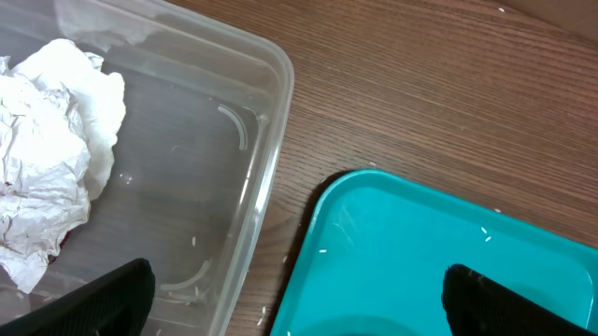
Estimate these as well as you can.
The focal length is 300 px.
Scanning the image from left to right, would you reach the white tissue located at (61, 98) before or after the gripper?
before
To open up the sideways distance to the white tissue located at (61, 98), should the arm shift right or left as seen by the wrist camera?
right
